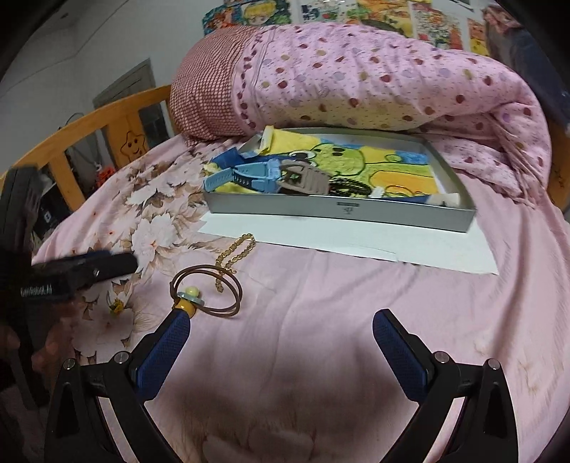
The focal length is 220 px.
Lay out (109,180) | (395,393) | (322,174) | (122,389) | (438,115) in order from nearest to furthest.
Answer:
(122,389)
(395,393)
(322,174)
(438,115)
(109,180)

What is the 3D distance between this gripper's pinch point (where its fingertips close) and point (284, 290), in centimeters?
5.6

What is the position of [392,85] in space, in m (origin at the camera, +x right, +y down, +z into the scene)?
(0.179, -0.261, 0.245)

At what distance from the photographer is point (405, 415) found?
0.10 metres

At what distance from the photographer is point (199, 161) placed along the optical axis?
1.455 ft

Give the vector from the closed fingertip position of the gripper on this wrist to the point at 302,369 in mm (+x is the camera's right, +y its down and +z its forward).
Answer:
(14, 47, 6)

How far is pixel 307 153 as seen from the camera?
381 millimetres

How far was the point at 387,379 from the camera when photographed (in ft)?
0.39

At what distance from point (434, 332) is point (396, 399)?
6.3cm

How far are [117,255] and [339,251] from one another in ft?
0.64

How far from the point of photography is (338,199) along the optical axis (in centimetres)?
22.1

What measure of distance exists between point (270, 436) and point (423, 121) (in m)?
0.47

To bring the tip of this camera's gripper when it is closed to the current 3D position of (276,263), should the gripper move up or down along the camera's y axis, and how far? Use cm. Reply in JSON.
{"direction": "up", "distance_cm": 2.2}

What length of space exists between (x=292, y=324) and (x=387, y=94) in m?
0.36

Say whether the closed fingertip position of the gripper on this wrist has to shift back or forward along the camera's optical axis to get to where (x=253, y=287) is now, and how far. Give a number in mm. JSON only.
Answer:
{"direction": "forward", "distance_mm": 62}

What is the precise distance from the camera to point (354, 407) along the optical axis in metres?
0.11

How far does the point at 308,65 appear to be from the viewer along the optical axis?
0.988ft

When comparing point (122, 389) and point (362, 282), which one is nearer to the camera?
point (122, 389)

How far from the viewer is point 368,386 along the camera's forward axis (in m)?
0.12

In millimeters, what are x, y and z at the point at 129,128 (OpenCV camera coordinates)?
(-421, -333, 430)

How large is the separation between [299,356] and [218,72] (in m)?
0.57

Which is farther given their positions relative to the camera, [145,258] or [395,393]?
[145,258]

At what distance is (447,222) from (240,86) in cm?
45.7

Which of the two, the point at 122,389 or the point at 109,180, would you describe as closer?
the point at 122,389

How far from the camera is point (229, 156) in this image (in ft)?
1.08

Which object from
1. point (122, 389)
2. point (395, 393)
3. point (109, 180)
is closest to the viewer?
point (122, 389)

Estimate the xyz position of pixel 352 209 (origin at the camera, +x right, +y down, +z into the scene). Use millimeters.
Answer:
(77, -42, 226)
